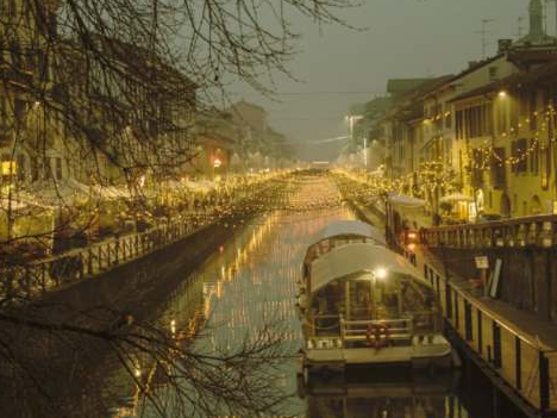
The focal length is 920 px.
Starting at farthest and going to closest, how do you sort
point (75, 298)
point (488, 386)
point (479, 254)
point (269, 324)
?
1. point (479, 254)
2. point (75, 298)
3. point (488, 386)
4. point (269, 324)

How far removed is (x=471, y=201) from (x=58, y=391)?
42.3 meters

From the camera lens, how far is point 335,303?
75.3 feet

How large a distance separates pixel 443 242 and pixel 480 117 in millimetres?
14239

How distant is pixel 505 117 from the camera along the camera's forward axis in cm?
4408

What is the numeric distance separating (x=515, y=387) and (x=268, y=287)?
23.7 metres

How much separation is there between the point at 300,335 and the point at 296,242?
37.4 metres

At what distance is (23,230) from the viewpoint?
8.52m

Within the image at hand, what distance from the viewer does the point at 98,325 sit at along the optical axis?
5.52m

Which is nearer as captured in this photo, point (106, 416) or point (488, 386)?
point (106, 416)

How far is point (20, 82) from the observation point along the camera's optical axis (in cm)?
477

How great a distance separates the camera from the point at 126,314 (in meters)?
4.84

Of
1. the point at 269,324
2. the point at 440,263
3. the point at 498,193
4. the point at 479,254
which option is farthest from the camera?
the point at 498,193

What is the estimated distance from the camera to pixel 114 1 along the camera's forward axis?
4.53 m

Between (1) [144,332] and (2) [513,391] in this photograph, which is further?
(2) [513,391]

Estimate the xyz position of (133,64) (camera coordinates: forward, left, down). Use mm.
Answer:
(4727, 743, -740)

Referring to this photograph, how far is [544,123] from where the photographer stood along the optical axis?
36.6 metres

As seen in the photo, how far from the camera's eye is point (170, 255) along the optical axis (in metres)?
43.5

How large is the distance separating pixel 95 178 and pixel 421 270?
30.2 meters

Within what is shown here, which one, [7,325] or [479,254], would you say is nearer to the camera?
[7,325]

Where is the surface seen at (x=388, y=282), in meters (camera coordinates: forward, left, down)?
(22.51, -2.69, 1.80)

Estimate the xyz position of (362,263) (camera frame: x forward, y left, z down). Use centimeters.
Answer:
(2274, -207, 135)

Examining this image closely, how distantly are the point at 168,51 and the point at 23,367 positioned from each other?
5.84 feet
